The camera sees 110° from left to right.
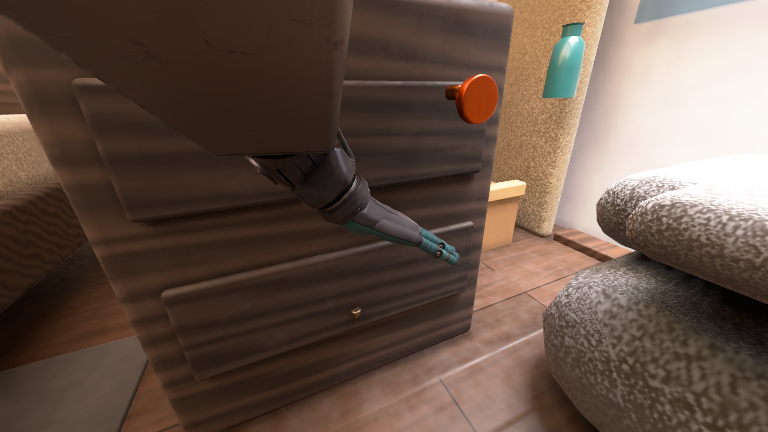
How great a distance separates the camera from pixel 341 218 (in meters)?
0.292

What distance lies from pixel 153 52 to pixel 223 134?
6.2 cm

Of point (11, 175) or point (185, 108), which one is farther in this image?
point (11, 175)

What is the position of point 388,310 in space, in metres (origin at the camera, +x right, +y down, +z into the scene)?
(0.010, 0.204, 0.588)

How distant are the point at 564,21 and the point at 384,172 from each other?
108.7cm

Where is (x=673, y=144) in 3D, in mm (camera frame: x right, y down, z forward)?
(1027, -254, 964)

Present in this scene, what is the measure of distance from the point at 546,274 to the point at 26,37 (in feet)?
4.223

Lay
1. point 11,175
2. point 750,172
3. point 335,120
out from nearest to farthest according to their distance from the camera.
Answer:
1. point 335,120
2. point 750,172
3. point 11,175

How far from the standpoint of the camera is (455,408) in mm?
584

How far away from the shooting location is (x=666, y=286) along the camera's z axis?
0.446 metres

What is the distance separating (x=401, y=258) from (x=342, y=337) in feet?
0.713

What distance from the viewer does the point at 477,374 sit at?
0.655m

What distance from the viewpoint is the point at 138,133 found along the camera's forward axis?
1.050 ft

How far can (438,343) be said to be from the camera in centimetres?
73.6

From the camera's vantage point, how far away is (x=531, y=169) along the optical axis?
1250 mm

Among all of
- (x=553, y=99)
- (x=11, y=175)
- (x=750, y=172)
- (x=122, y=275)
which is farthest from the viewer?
(x=553, y=99)

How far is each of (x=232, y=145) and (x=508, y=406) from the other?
2.358 ft

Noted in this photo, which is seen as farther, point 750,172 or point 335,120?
point 750,172

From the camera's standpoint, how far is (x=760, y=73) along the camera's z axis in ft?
2.542

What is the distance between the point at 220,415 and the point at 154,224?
406 millimetres

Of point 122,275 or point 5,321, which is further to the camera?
point 5,321

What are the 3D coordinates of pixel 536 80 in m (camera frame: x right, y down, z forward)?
(0.648, -0.576, 1.155)

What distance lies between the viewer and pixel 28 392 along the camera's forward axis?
627 mm
